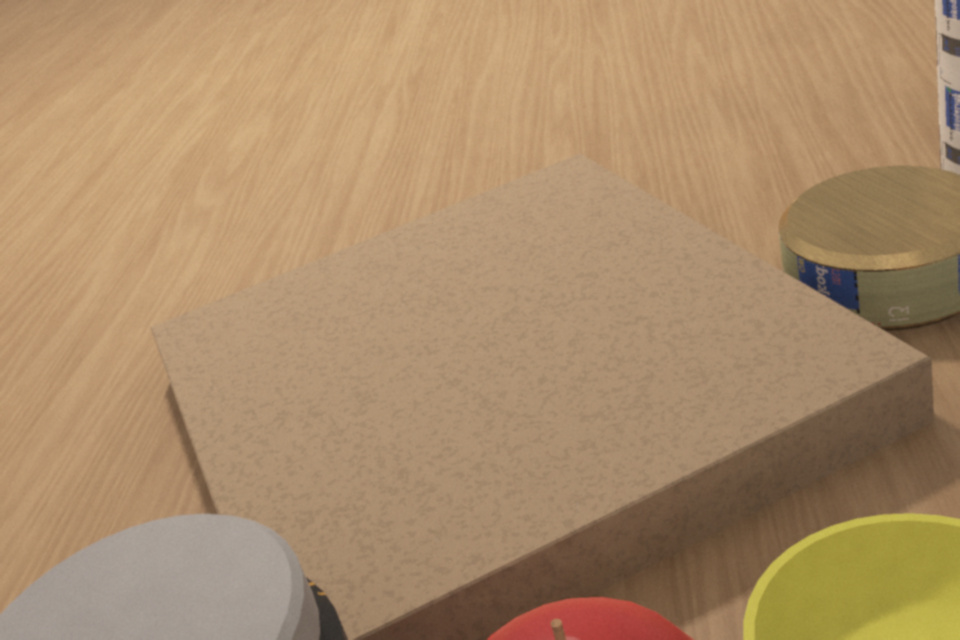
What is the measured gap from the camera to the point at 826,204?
0.478 m

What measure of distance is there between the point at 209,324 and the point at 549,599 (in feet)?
0.801

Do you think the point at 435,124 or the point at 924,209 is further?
the point at 435,124

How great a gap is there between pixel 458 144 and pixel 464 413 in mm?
343

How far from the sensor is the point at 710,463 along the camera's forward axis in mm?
365

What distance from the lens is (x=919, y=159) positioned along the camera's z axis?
567mm

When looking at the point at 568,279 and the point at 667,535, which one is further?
the point at 568,279

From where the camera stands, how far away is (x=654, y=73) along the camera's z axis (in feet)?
2.481

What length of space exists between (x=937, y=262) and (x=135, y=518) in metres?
0.333

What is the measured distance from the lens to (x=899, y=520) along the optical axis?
0.334 m

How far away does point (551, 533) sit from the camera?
1.165ft

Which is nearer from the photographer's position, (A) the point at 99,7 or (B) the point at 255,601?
(B) the point at 255,601

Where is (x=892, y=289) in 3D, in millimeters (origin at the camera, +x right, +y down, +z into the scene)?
(159, -12, 437)

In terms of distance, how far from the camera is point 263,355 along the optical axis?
1.626 feet

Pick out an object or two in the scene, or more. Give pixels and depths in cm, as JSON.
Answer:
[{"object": "can", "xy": [879, 244], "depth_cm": 44.2}]

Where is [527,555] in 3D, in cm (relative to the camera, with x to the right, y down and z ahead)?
(1.5, 7.3, 35.0)

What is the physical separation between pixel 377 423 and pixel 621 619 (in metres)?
0.178

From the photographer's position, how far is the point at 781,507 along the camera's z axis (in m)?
0.382
